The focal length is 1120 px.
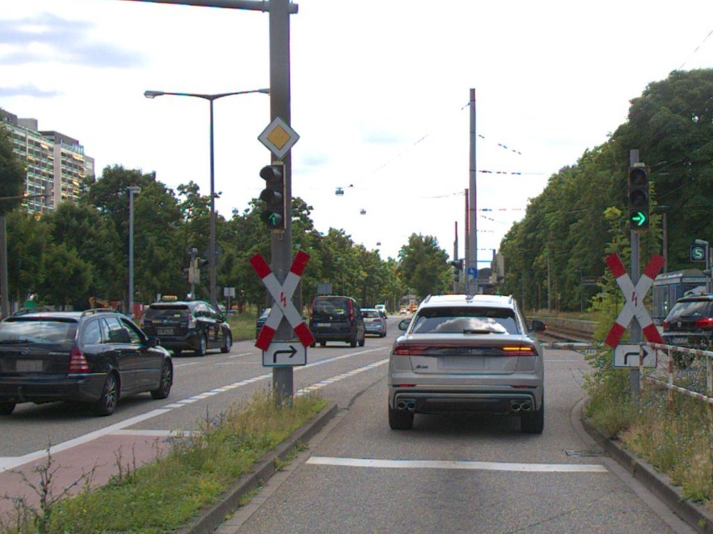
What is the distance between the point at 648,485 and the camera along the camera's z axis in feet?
33.1

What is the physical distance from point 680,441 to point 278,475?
3712 mm

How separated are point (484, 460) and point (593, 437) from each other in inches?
103

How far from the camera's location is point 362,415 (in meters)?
16.0

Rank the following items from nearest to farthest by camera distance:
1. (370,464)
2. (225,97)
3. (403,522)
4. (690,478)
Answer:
(403,522) → (690,478) → (370,464) → (225,97)

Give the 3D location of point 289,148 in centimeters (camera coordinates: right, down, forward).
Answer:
(-88, -150, 1517)

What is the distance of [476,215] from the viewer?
165ft

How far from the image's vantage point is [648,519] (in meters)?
8.28

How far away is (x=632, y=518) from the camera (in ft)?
27.4

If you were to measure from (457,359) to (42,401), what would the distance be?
5534 mm

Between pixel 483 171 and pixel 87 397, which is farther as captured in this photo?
pixel 483 171

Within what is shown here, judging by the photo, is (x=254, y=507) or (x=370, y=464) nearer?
(x=254, y=507)

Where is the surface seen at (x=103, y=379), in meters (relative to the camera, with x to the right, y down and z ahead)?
(-3.49, 1.50, 15.98)

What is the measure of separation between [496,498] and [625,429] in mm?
3574

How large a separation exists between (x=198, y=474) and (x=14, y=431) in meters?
5.80

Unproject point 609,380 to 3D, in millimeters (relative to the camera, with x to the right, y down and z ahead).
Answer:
(3871, 1658, 16886)

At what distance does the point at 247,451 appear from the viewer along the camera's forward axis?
9592 mm

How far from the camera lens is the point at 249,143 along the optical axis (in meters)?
15.3

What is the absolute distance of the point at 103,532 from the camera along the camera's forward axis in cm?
637

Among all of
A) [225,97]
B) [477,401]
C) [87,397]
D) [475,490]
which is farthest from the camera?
[225,97]

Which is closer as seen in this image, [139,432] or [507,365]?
[507,365]

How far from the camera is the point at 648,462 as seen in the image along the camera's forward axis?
10558mm

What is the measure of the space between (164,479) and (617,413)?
572cm
